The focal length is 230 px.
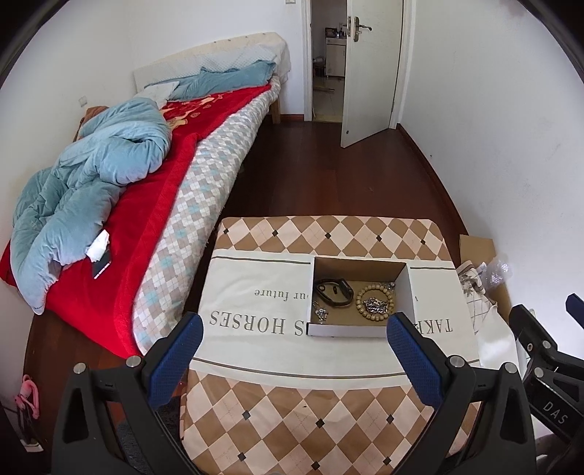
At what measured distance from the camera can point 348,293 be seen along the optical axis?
388mm

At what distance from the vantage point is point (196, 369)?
0.331 metres

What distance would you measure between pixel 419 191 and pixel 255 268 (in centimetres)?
131.4

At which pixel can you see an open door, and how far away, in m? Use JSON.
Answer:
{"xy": [369, 69], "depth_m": 1.192}

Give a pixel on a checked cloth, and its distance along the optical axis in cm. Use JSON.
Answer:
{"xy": [292, 420], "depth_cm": 28.2}

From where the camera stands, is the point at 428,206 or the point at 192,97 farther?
the point at 192,97

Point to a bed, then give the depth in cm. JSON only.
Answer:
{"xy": [120, 227], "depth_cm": 47.2}

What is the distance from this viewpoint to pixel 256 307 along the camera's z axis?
1.338 ft

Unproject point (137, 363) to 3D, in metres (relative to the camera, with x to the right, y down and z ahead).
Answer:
(-0.060, 0.045, 0.062)

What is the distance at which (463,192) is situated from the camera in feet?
3.237

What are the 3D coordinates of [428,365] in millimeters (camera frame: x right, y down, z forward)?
(52, 45, 66)

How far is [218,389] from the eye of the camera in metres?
0.311

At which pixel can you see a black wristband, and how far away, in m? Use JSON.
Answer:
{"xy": [334, 291], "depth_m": 0.417}

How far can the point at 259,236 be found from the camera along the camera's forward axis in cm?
51.0

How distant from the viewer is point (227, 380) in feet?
1.057

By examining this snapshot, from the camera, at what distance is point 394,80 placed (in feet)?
4.744

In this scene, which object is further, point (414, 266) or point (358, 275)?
point (414, 266)

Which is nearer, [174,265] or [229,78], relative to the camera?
[174,265]

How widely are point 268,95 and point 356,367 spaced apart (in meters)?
1.536

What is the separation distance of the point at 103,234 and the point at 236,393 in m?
0.505

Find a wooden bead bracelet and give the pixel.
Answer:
(376,303)

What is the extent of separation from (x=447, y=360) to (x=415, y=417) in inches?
13.89

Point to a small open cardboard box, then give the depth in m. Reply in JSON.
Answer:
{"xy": [360, 330], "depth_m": 0.326}
